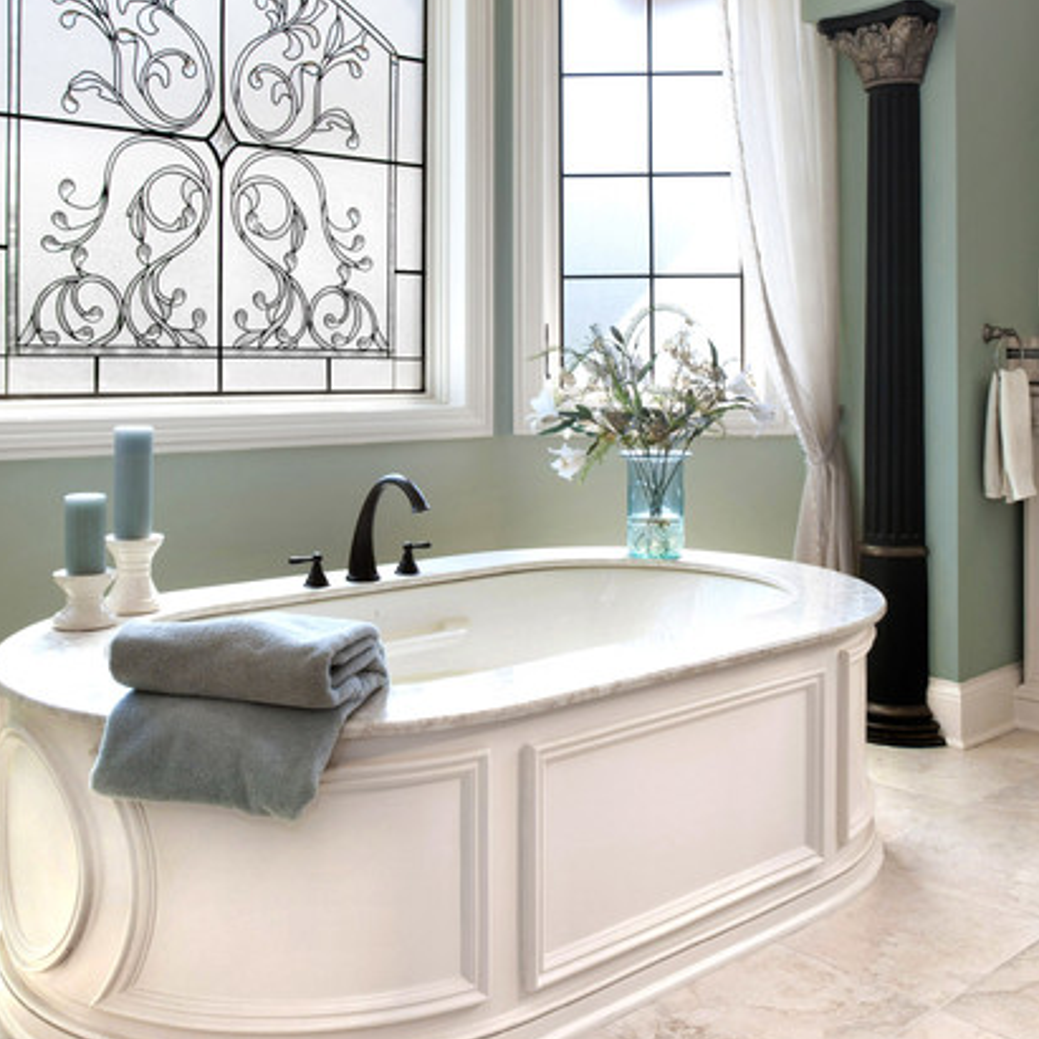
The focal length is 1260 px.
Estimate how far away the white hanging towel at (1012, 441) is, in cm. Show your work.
Edges: (1009, 364), (1009, 502)
True span ≈ 39.5 cm
Span in pixels = 502 − 364 = 138 px
Distance = focal length × true span ÷ span in pixels = 1260 × 39.5 ÷ 138 = 360.7 cm
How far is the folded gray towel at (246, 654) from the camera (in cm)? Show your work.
Edges: (109, 644), (386, 672)
True span ≈ 40.4 cm
Span in pixels = √((386 − 109)² + (672 − 644)²) = 278 px
Distance = focal length × true span ÷ span in pixels = 1260 × 40.4 ÷ 278 = 183.1 cm
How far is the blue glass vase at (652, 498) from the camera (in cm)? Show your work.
Edges: (656, 448), (656, 559)
True span ≈ 28.1 cm
Span in pixels = 559 − 448 = 111 px
Distance = focal length × true span ÷ span in pixels = 1260 × 28.1 ÷ 111 = 319.0 cm
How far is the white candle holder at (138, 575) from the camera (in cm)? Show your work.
Edges: (136, 537), (136, 616)
True span ≈ 15.2 cm
Span in pixels = 616 − 537 = 79 px
Distance = focal length × true span ÷ span in pixels = 1260 × 15.2 ÷ 79 = 242.4 cm
